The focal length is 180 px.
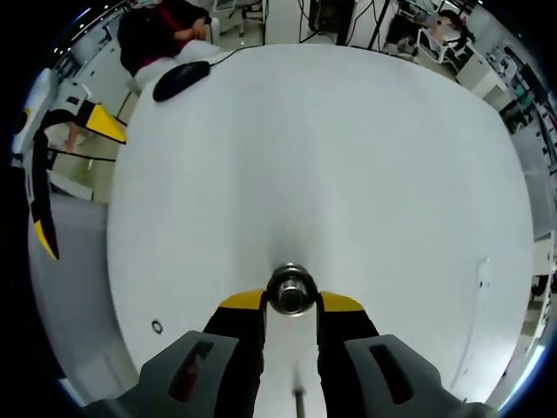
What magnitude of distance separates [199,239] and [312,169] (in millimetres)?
138

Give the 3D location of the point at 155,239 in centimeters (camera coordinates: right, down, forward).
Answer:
(-15.1, 3.0, 17.6)

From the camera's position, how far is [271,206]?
0.592 ft

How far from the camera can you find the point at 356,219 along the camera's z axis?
17.7cm

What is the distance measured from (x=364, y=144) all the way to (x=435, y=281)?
19.3cm

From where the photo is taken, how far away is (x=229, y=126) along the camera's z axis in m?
0.20

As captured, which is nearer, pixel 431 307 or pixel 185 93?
pixel 431 307

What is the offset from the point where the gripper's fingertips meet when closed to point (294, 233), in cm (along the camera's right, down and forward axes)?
(0.5, -4.2, 5.0)

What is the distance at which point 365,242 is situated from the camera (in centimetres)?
17.2

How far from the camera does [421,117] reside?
0.20 metres

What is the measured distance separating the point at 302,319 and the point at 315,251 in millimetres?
69

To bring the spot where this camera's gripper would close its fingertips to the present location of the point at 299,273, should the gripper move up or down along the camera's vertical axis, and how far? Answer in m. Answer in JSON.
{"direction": "up", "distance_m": 0.019}

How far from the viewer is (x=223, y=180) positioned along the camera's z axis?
0.612 feet

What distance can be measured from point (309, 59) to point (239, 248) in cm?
30.6

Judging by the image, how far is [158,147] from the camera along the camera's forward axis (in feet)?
0.65

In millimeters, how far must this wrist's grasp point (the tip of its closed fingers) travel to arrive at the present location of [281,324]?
57

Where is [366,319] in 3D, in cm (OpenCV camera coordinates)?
(3.8, 4.9, 7.0)

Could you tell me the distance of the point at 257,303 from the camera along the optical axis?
86mm

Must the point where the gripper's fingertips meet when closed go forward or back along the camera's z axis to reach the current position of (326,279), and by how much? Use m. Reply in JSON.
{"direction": "forward", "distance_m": 0.041}

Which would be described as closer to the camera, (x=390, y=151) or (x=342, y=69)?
(x=390, y=151)

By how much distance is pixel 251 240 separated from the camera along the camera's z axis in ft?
0.57

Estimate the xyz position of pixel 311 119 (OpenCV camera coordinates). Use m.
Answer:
(0.031, -0.112, 0.200)

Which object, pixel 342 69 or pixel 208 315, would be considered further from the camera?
pixel 342 69

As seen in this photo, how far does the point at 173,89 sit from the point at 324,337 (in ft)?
1.15

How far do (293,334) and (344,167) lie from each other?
7.14 inches
